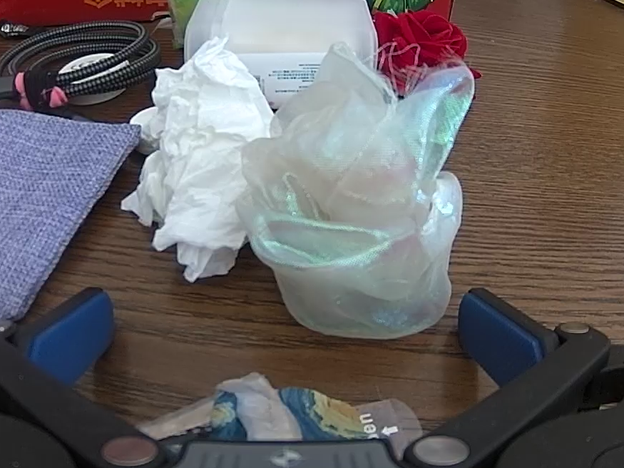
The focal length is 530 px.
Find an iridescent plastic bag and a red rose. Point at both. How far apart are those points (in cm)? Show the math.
Iridescent plastic bag: at (351, 210), depth ≈ 11.6 cm
Red rose: at (418, 40), depth ≈ 23.3 cm
Gap in the image plane ≈ 8.2 cm
Depth gap = 23.3 − 11.6 = 11.7 cm
Straight-line distance = √(gap in the image plane² + depth gap²) = √(8.2² + 11.7²) = 14.3 cm
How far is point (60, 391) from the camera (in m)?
0.07
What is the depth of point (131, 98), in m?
0.26
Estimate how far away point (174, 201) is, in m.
0.17
